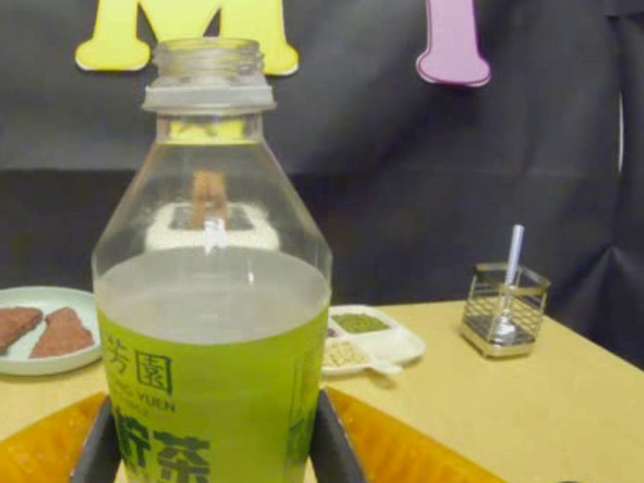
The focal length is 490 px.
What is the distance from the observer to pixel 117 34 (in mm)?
625

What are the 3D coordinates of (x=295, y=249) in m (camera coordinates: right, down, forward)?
(-0.006, 0.002, 0.117)

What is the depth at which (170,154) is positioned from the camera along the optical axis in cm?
11.2

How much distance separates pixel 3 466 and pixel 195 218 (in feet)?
0.279

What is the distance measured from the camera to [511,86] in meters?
0.852

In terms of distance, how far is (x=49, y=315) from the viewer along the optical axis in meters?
0.529

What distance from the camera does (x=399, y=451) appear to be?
0.114 m

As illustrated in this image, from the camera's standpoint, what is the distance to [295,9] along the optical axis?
70.8 cm

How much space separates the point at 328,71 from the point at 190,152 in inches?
27.21

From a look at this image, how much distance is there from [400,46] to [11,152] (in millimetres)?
650

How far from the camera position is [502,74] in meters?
0.841

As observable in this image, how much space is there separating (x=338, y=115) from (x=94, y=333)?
51.2 cm

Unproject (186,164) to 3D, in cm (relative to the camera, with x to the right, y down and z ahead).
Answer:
(-3.1, -2.0, 11.0)

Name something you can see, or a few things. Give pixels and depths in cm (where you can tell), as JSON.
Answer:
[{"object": "uncapped clear bottle", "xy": [212, 364]}, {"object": "white tray", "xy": [371, 341], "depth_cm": 55.5}, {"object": "small glass cup", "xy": [503, 312]}, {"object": "pale plate", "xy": [22, 328], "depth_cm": 48.0}]

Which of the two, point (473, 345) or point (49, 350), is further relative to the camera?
point (473, 345)

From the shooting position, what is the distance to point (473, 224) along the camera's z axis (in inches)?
34.81

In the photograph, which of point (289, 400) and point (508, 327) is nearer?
point (289, 400)

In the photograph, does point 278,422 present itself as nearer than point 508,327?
Yes
